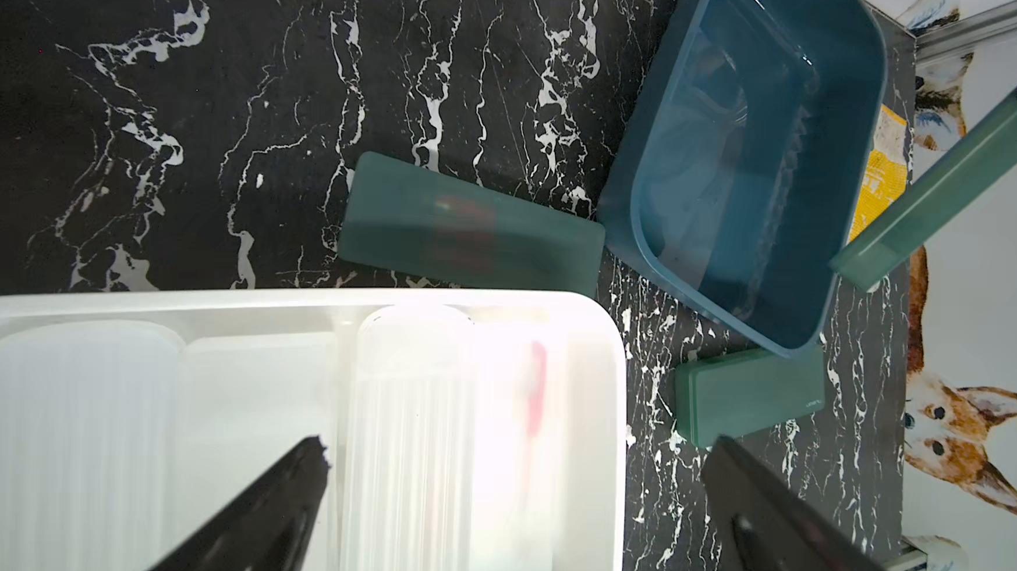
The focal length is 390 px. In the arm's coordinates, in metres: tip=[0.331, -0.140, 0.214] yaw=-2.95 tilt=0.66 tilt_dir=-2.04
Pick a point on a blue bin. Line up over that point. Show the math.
Blue bin: pixel (726, 206)
Spot straight below the gripper: (405, 333)
Error right in the picture ≈ 0.331 m
Error up in the picture ≈ 0.093 m
Picture right, in the arm's axes = (cos(yaw), sin(yaw)) = (cos(-2.95), sin(-2.95)) = (-0.982, -0.190)
Picture up, in the arm's axes = (-sin(yaw), cos(yaw)) = (0.190, -0.982)
Move = error right × picture right + error up × picture up = 0.331 × (-0.982, -0.190) + 0.093 × (0.190, -0.982) = (-0.307, -0.154) m
Target = tip + move = (0.331, -0.140) + (-0.307, -0.154) = (0.024, -0.294) m
Length of the move = √((-0.307)² + (-0.154)²) = 0.343 m
Lined up to begin with (within 0.02 m)? 0.343 ≥ 0.02, so no
